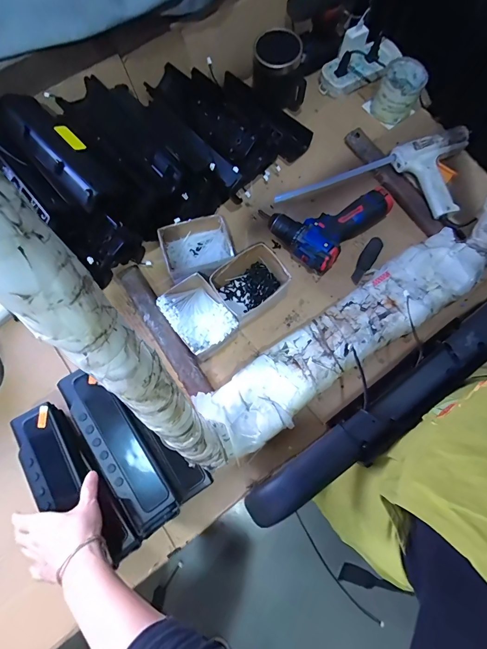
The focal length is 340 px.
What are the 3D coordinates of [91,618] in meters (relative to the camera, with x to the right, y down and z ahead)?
(-0.152, 0.295, 0.336)

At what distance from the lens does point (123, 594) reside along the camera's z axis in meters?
0.35

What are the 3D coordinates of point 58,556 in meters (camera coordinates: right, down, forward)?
(-0.218, 0.273, 0.395)

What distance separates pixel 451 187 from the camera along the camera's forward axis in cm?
65.7

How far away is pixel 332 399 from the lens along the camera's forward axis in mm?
581

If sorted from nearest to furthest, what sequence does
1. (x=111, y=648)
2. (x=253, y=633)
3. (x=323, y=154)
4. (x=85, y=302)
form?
(x=85, y=302) → (x=111, y=648) → (x=323, y=154) → (x=253, y=633)

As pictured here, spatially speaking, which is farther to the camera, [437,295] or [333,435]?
[437,295]

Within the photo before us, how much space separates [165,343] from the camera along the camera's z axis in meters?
0.59

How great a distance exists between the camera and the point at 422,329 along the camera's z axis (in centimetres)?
60.7

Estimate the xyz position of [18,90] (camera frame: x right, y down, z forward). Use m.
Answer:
(-0.396, -0.412, 0.590)

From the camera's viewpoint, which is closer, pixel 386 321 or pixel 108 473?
pixel 108 473

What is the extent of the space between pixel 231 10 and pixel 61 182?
0.56 m

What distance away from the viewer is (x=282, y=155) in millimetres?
708

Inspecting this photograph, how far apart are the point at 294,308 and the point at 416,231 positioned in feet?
1.03

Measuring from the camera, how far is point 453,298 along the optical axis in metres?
0.57

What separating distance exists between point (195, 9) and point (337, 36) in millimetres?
377

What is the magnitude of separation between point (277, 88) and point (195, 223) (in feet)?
1.27

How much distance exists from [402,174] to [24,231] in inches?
28.14

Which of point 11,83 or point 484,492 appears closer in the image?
point 484,492

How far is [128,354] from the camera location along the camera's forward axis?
0.25 meters

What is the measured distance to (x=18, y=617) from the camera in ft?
1.68

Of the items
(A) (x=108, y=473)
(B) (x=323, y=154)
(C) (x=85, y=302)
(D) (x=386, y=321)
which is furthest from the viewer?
(B) (x=323, y=154)

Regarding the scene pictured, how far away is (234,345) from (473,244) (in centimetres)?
46.0
